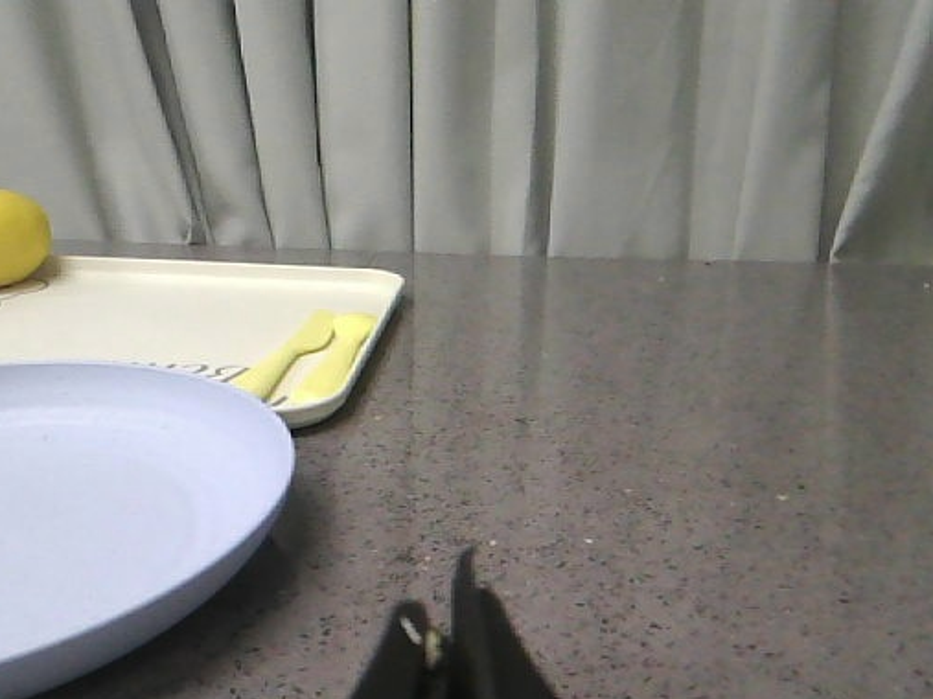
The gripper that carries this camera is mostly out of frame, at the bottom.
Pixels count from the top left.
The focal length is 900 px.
How far does the hand need to go straight ahead to be even with the plate @ x=21, y=515, in centimetres?
Answer: about 20cm
Tell me the sideways offset of the plate @ x=21, y=515 relative to the end effector. I need it in centimetres.
Answer: left: 15cm
